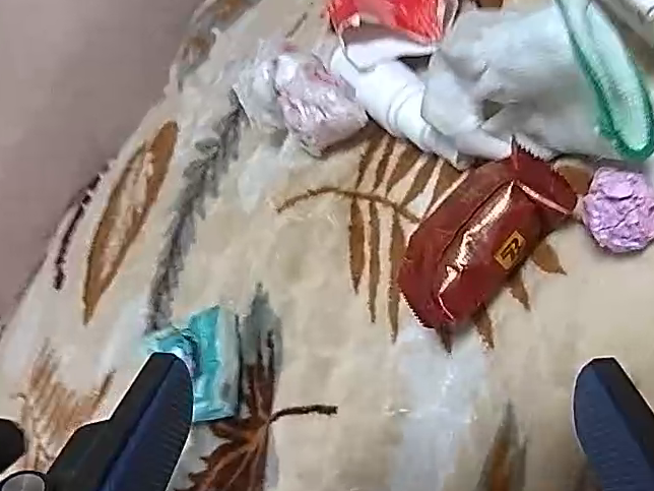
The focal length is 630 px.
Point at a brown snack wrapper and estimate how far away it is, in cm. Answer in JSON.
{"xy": [478, 243], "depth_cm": 21.3}
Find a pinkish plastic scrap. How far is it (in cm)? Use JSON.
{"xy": [306, 106], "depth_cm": 30.3}
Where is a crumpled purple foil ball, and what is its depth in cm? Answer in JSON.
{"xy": [626, 209], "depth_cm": 19.0}
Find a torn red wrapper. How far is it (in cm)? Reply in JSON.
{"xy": [397, 4], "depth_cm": 32.5}
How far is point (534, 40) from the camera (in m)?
0.199
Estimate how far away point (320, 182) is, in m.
0.311
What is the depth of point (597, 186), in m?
0.195
